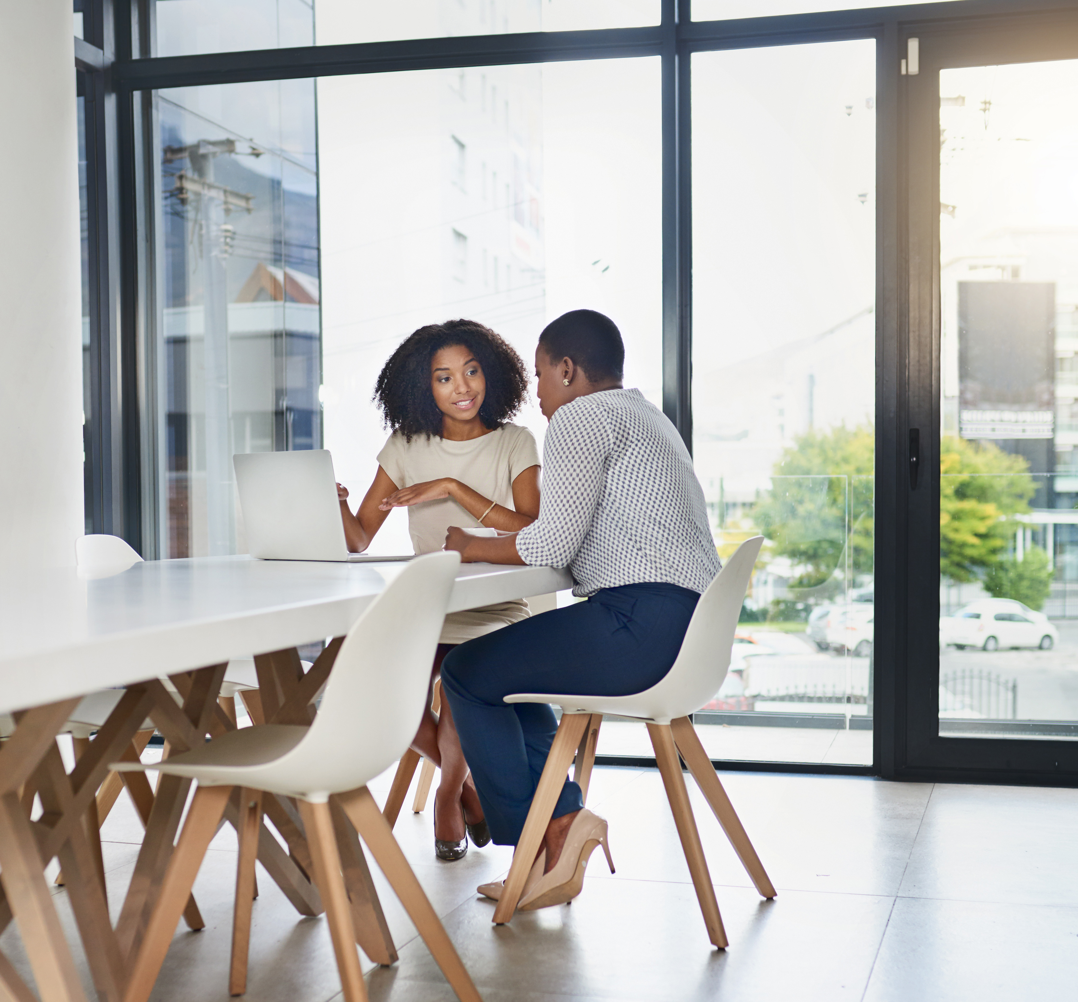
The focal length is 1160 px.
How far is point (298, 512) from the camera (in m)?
2.400
